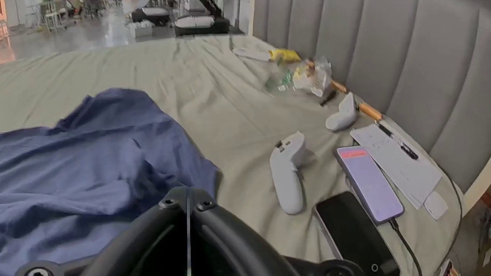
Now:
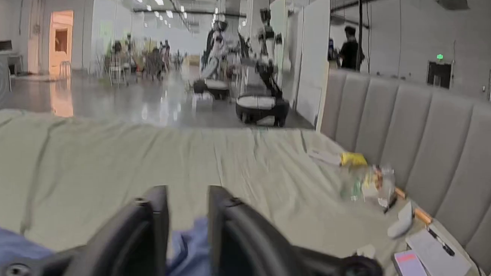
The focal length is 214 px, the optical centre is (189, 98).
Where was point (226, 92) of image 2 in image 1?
[166, 18]
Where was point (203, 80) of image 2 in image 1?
[141, 8]
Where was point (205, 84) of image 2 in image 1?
[143, 12]
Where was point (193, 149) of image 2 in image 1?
[108, 62]
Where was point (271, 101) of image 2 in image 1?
[210, 19]
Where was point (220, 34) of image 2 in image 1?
out of view
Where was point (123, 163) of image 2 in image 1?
[36, 87]
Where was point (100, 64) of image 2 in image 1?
[36, 14]
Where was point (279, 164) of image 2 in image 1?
[199, 63]
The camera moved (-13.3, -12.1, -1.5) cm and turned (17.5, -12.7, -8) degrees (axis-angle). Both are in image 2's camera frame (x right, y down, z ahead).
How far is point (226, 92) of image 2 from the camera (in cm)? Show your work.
Same point in image 1: (166, 18)
Lens distortion: small
Corrected for the turn = (166, 18) rotated by (-17.5, 12.7, 8) degrees = (220, 88)
Shift in x = 220 - 226 = -6 px, too small to triangulate
Estimated depth ≈ 415.4 cm
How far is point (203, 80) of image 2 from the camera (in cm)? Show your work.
Same point in image 1: (141, 8)
Lens distortion: too large to triangulate
Estimated depth ≈ 419.1 cm
